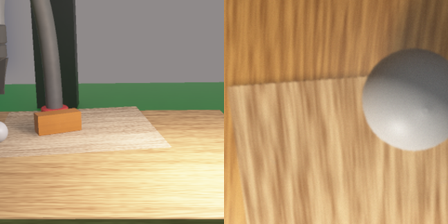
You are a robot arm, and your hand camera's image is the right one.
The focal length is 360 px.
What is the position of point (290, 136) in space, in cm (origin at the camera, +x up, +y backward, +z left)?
(-1.6, -23.7, 3.0)

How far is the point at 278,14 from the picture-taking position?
219 mm

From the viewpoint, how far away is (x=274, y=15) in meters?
0.219

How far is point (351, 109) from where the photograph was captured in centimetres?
23.3

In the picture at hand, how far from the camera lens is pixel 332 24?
0.723 ft

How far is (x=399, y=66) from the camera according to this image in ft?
0.594

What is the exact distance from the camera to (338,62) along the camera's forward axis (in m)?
0.226

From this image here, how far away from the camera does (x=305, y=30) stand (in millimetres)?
221

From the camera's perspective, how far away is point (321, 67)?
0.744 feet

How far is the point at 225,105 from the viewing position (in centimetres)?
23.2
